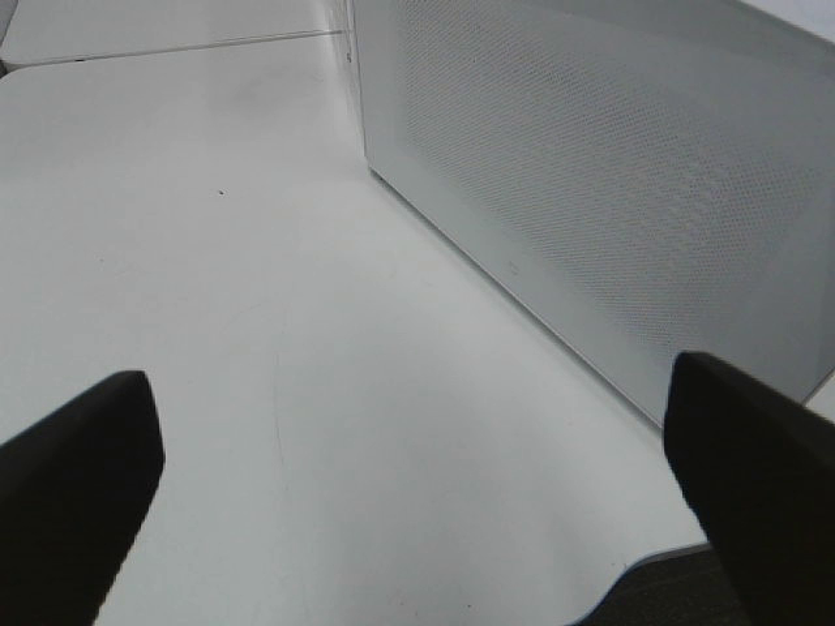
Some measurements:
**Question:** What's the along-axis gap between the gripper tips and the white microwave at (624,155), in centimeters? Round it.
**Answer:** 20 cm

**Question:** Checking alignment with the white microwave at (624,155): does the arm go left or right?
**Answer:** right

